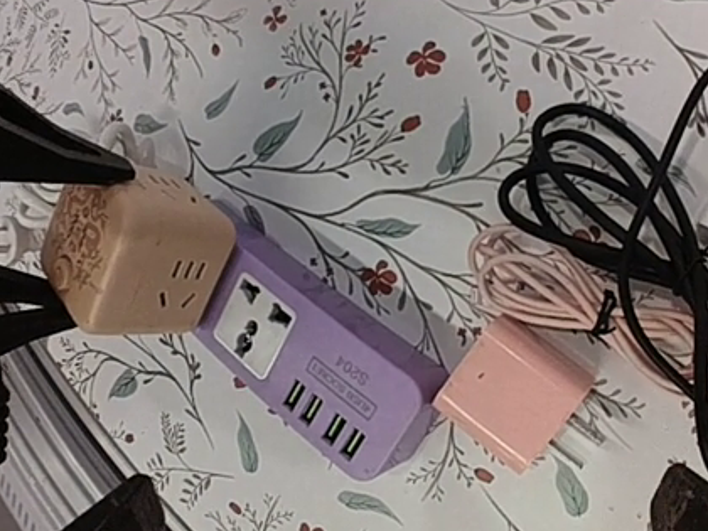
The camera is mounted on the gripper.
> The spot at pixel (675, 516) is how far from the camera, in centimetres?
I'd say 8.3 centimetres.
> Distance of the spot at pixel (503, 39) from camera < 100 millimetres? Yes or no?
no
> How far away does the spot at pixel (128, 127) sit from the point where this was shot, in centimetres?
33.2 centimetres, roughly.
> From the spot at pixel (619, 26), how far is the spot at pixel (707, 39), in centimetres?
The distance is about 3.6 centimetres.
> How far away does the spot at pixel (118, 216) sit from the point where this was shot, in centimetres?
The camera is 19.3 centimetres from the spot at pixel (118, 216).
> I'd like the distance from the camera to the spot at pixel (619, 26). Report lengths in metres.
It's 0.193 metres away.
